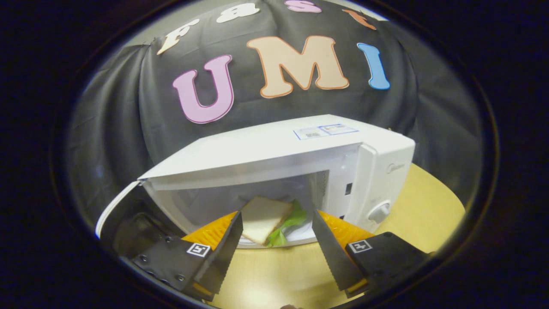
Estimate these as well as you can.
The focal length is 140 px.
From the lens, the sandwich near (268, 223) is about 23.5 centimeters away.
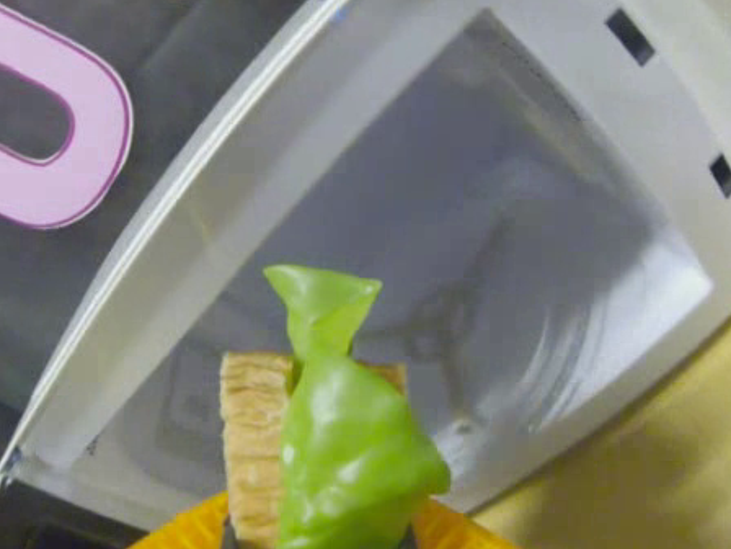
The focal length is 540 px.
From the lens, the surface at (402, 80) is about 13.6 centimeters away.
